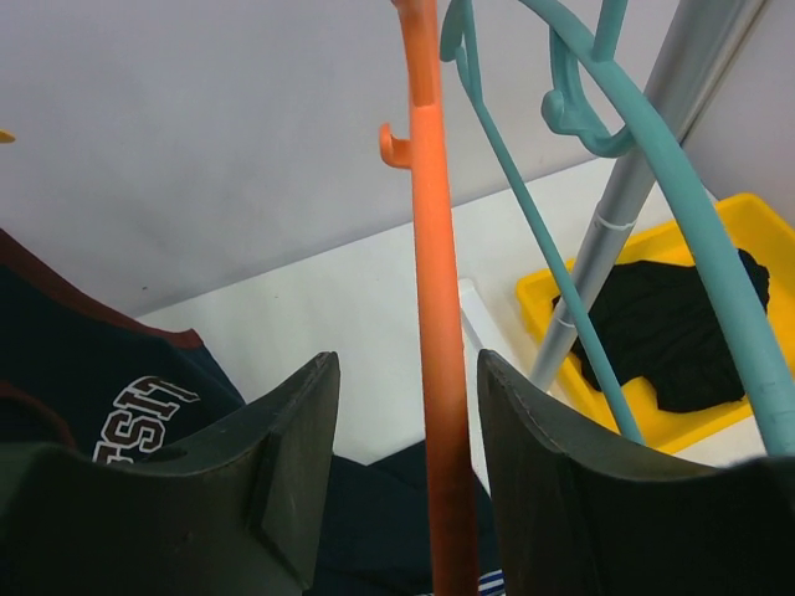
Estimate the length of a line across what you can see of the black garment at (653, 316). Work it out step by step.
True size: about 20.2 cm
Endpoints: (632, 263), (691, 411)
Size in the image = sqrt((691 - 632)^2 + (411 - 263)^2) = 159 px
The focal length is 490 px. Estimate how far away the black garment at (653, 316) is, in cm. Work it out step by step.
Depth = focal length * true size / size in the image = 490 * 20.2 / 159 = 62.3 cm
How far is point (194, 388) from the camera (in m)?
0.381
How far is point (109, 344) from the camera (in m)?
0.319
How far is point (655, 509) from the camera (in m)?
0.046
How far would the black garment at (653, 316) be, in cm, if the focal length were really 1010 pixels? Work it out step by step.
Depth = focal length * true size / size in the image = 1010 * 20.2 / 159 = 128.3 cm
